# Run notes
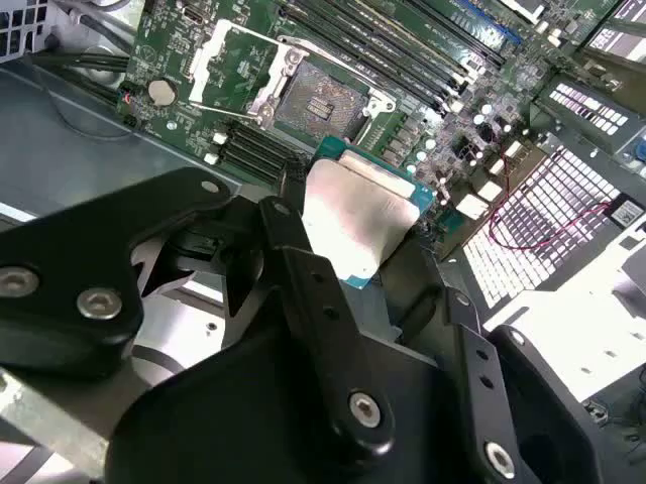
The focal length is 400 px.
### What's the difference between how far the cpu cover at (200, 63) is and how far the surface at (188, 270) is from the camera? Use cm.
15.5 cm

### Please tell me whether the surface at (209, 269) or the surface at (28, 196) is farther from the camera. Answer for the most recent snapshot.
the surface at (28, 196)

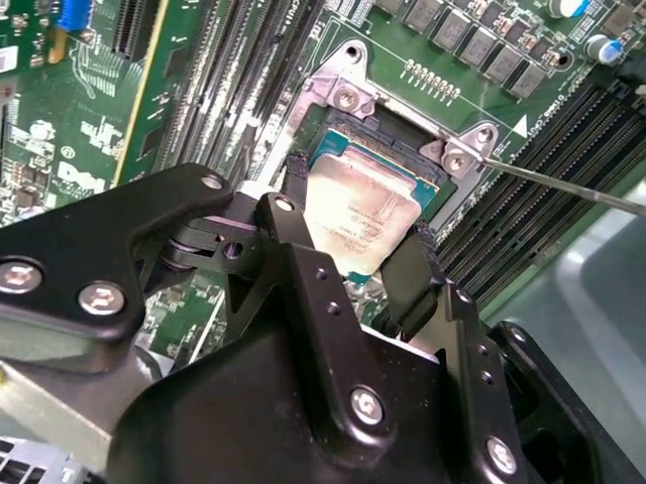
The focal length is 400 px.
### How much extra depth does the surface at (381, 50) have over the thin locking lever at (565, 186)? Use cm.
2.4 cm

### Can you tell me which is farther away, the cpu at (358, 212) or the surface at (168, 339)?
the surface at (168, 339)

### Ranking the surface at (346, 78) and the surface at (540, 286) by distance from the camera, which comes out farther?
the surface at (540, 286)

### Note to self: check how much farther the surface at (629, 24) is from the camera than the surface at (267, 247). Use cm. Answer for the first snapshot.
16.9 cm

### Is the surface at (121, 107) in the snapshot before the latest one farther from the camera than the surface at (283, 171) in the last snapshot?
yes

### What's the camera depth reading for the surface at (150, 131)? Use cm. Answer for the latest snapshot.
13.5 cm

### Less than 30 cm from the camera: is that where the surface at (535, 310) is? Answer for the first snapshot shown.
yes

